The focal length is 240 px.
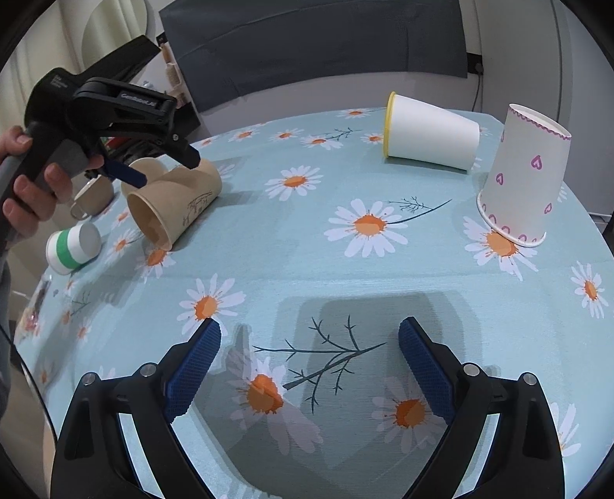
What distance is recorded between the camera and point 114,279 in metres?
0.204

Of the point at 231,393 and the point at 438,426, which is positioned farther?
the point at 231,393

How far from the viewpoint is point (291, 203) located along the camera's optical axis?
21.2cm

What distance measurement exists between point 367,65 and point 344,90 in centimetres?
14.1

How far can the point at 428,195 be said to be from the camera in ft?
0.602

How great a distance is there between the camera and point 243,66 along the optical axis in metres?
0.724

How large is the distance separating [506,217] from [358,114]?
1.015 feet

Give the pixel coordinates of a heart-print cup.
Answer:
(520, 179)

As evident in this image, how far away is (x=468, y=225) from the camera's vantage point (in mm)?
152

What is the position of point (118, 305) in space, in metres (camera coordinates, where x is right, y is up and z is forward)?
(-0.185, -0.053, 0.175)

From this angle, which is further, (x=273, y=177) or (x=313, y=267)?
(x=273, y=177)

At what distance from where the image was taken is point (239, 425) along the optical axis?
0.097m

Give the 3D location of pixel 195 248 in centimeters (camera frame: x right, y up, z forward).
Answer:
(-10.1, 0.1, 20.1)

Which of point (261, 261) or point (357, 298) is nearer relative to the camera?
point (357, 298)

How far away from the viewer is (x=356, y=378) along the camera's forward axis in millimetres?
105

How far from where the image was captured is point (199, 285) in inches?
6.66

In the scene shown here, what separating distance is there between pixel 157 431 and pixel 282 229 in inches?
6.51

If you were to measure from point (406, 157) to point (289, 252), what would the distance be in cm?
15.3
